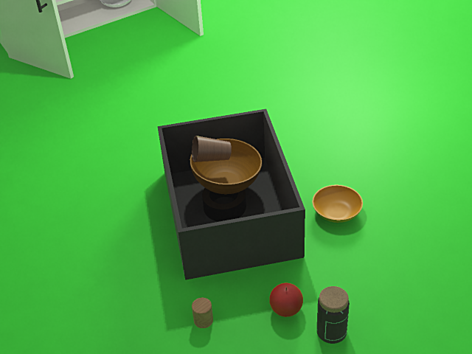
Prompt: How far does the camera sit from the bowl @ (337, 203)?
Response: 1.96 m

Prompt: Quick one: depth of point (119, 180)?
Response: 2.08 m

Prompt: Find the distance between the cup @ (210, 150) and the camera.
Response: 1.89 m

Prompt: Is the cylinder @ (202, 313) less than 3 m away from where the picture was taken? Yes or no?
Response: yes

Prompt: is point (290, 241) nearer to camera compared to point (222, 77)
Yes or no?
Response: yes

